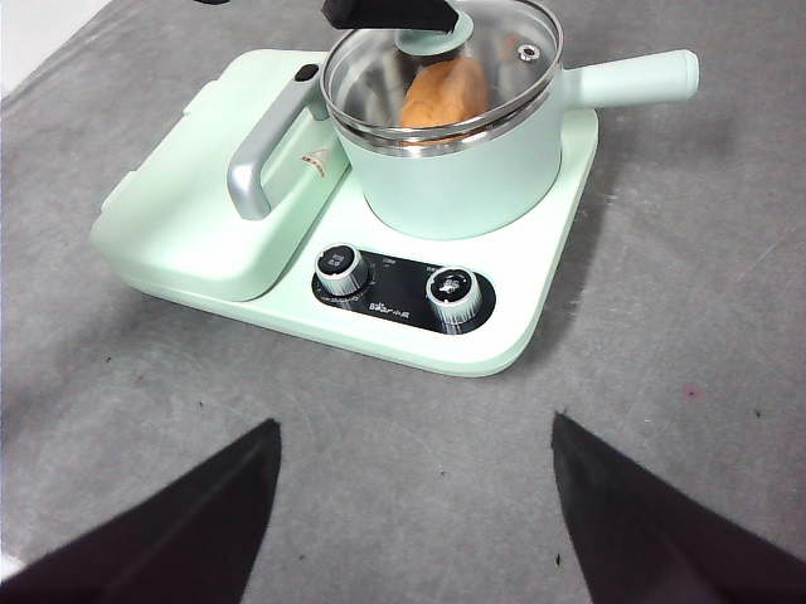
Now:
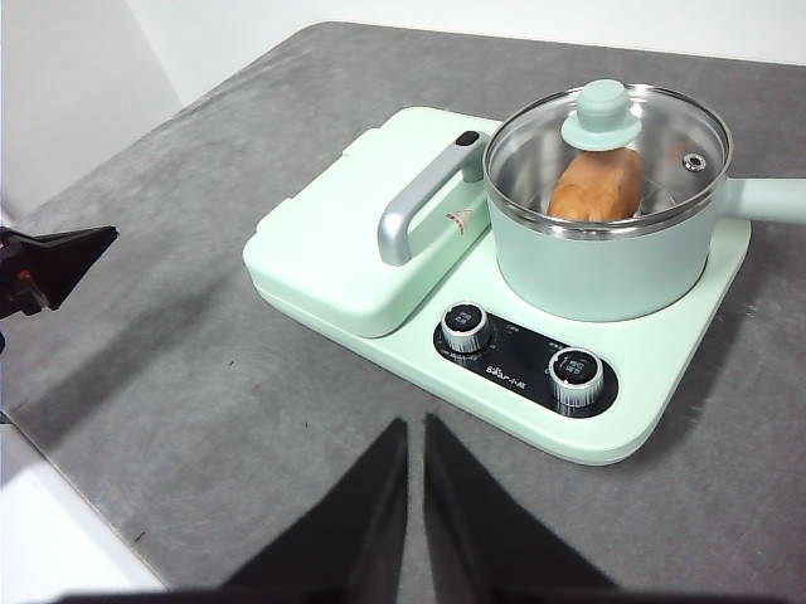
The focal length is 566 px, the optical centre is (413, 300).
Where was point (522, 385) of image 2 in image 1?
[406, 315]
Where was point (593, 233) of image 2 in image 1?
[446, 144]
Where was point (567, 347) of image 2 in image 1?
[441, 268]
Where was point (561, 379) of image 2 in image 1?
[440, 300]
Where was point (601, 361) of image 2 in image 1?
[474, 274]
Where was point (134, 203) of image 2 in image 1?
out of view
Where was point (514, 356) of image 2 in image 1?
[394, 288]
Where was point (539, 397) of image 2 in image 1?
[424, 322]
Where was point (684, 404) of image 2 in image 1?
[562, 300]
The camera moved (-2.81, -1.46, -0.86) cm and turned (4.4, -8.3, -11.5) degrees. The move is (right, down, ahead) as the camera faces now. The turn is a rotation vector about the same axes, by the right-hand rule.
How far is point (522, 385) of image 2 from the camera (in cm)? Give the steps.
Same point in image 1: (406, 315)
Lens distortion: small
With the camera's turn undone = (406, 315) rotated by (-4.4, 8.3, 11.5) degrees = (481, 365)
Shift in x = 481 − 522 = -41 px
Pixels from centre = 481 − 413 = 68 px
Depth = (focal length × move right − pixels from centre × move ahead) / shift = (566 × (-2.81) − 68 × (-0.86)) / (-41) = (-1590.46 − (-58.48)) / (-41) = -1531.98 / (-41) = 37.4 cm
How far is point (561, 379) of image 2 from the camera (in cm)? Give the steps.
Same point in image 1: (440, 300)
Lens distortion: small
With the camera's turn undone = (440, 300) rotated by (-4.4, 8.3, 11.5) degrees = (518, 358)
Shift in x = 518 − 561 = -43 px
Pixels from centre = 518 − 413 = 105 px
Depth = (focal length × move right − pixels from centre × move ahead) / shift = (566 × (-2.81) − 105 × (-0.86)) / (-43) = (-1590.46 − (-90.3)) / (-43) = -1500.16 / (-43) = 34.9 cm
